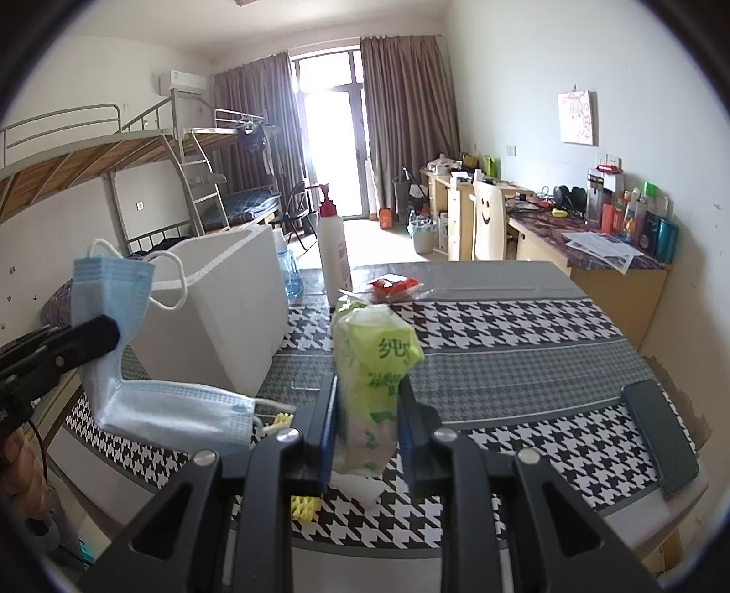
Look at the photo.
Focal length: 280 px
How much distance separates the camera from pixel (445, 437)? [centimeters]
That's 7.5 centimetres.
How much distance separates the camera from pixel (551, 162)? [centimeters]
That's 125.0 centimetres.
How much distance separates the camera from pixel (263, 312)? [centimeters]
That's 33.2 centimetres.
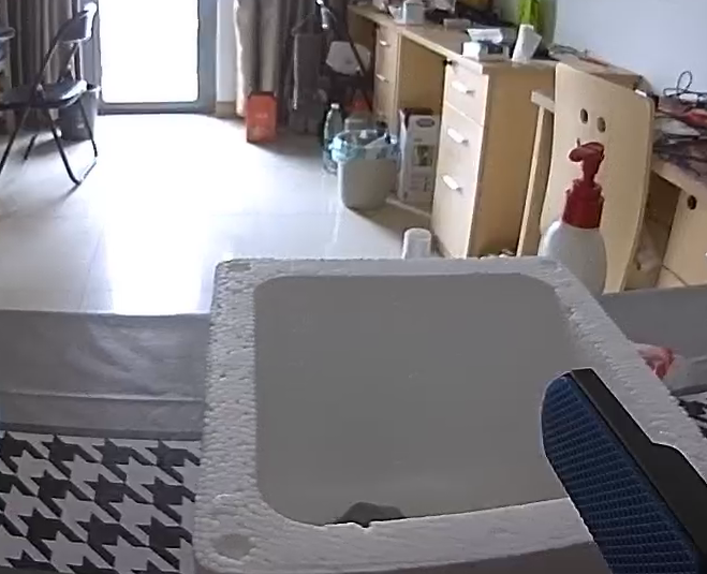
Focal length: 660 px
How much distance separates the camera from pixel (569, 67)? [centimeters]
That's 132.2 centimetres.
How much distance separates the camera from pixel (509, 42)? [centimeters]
That's 207.6 centimetres.
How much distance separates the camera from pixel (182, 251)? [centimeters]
That's 228.6 centimetres.
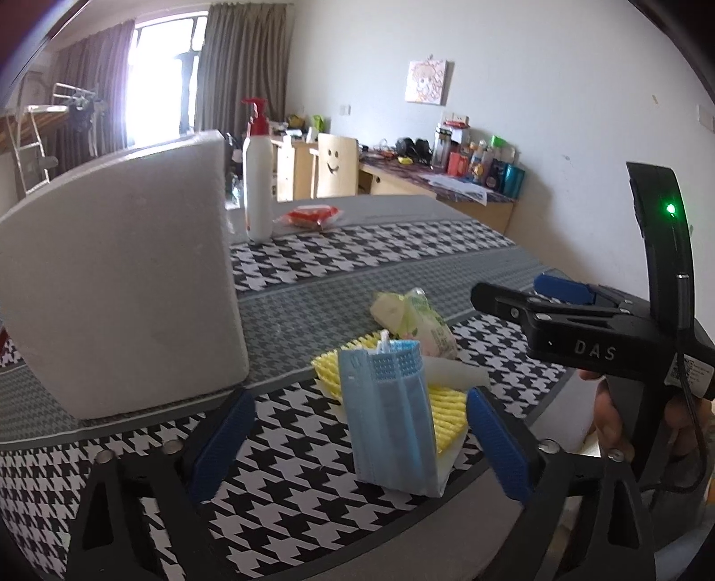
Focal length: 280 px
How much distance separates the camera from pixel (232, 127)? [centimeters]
That's 262.7 centimetres.
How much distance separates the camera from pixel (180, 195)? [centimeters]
That's 8.9 centimetres.
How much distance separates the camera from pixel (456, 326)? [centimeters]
That's 26.2 centimetres.
